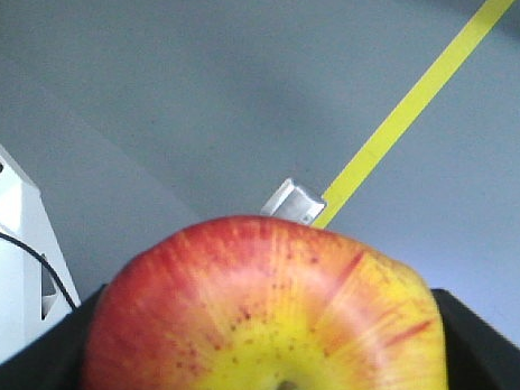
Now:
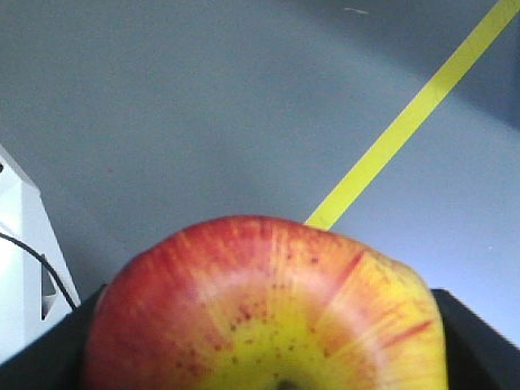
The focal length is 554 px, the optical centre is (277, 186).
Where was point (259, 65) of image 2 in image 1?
[298, 13]
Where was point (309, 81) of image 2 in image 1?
[351, 24]
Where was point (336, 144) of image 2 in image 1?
[383, 80]
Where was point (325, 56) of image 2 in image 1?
[365, 0]
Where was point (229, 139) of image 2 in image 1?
[273, 83]
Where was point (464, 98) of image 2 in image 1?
[507, 31]
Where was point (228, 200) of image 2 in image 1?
[277, 139]
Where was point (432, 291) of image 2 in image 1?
on the gripper
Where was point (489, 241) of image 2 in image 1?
out of view
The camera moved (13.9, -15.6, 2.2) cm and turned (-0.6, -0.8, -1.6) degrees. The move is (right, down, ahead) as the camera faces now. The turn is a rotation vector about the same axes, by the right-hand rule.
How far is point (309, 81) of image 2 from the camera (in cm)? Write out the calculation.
Match in image 1: (351, 24)
Lens distortion: small
Without the rotation = (351, 24) rotated by (0.6, 0.8, 1.6) degrees = (364, 20)
Shift in y = 20 - 81 = -61 px
Pixels from centre = 20 - 186 = -166 px
Depth = (focal length * move down - pixels from centre * move ahead) / shift = (554 * (-15.6) - (-166) * 2.2) / (-61) = (-8642.4 - (-365.2)) / (-61) = -8277.2 / (-61) = 135.7 cm
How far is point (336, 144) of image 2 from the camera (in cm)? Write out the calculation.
Match in image 1: (383, 80)
Lens distortion: small
Without the rotation = (383, 80) rotated by (0.6, 0.8, 1.6) degrees = (394, 77)
Shift in y = 77 - 144 = -67 px
Pixels from centre = 77 - 186 = -109 px
Depth = (focal length * move down - pixels from centre * move ahead) / shift = (554 * (-15.6) - (-109) * 2.2) / (-67) = (-8642.4 - (-239.8)) / (-67) = -8402.6 / (-67) = 125.4 cm
